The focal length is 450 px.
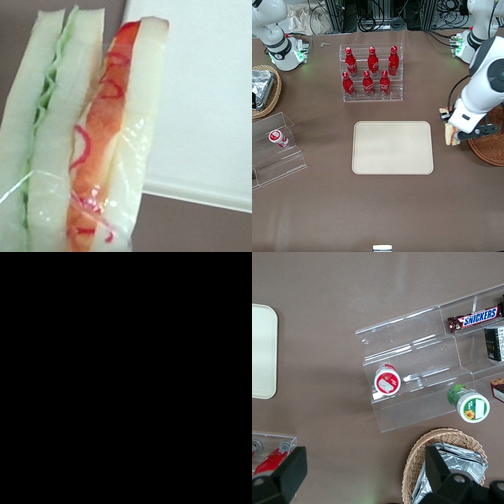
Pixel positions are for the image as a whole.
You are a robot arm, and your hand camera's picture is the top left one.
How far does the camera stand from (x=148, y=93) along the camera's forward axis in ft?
0.462

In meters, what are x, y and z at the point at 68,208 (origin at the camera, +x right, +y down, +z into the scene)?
(-0.015, 0.022, 0.120)

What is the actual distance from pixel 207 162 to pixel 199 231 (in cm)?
8.5

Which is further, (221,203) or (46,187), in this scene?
(221,203)

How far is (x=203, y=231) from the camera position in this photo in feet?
1.659

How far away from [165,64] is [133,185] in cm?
31.9

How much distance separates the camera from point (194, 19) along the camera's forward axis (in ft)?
1.383

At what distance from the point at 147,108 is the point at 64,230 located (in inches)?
1.74

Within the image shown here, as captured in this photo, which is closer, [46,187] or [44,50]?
[46,187]

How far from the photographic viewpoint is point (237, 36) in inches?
16.86

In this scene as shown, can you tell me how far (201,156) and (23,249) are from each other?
0.367 metres

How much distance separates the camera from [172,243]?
1.674 feet

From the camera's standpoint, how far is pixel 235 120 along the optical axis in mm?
459

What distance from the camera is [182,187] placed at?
0.484 metres

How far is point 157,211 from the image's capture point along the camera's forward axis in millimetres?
495

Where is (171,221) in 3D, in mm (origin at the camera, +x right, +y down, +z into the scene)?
(50, 104, 500)

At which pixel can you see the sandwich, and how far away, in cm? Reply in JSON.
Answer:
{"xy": [74, 172], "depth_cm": 12.4}
